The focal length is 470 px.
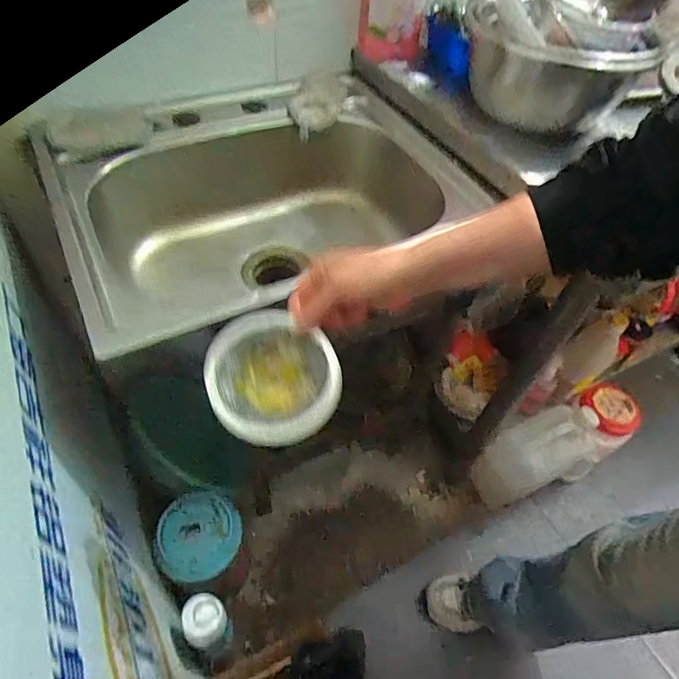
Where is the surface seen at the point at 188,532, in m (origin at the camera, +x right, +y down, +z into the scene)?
(-0.261, 0.333, 0.805)

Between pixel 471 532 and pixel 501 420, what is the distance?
0.31 m

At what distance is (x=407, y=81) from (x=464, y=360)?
22.53 inches

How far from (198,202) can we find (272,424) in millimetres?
536

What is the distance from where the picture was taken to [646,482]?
1.12 m

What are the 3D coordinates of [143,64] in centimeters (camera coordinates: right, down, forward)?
(-31.4, -44.2, 74.6)

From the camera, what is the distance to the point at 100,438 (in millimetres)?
765

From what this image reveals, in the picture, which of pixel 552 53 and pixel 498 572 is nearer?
pixel 552 53

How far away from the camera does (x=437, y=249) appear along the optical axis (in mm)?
396

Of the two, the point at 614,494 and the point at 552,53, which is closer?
the point at 552,53

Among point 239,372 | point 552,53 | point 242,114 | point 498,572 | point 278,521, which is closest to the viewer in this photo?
point 239,372

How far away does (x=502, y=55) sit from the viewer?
57.8 centimetres

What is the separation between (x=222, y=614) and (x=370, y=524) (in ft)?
1.60

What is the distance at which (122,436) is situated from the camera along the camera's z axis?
794 millimetres

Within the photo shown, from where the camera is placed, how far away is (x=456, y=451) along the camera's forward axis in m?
1.14

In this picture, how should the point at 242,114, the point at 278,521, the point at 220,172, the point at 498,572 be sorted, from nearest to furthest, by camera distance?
the point at 242,114 < the point at 220,172 < the point at 498,572 < the point at 278,521

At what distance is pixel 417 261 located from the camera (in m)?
0.40

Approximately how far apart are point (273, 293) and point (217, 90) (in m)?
0.46

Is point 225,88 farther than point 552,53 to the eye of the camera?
Yes

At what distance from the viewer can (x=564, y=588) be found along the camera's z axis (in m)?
0.71

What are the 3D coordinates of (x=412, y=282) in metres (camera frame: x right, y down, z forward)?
(0.063, -0.050, 0.405)

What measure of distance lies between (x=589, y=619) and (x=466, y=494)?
1.516ft

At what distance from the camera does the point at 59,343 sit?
0.74 meters
